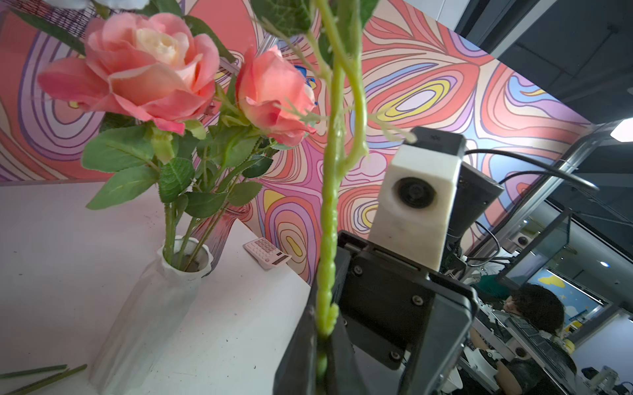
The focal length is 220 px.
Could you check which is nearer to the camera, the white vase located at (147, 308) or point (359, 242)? point (359, 242)
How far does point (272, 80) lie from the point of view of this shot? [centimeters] approximately 16.0cm
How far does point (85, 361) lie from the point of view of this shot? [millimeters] approximately 341mm
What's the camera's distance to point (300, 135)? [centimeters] approximately 20.8cm
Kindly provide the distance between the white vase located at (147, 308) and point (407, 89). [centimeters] approximately 83.3cm
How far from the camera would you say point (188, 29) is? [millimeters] approximately 144mm
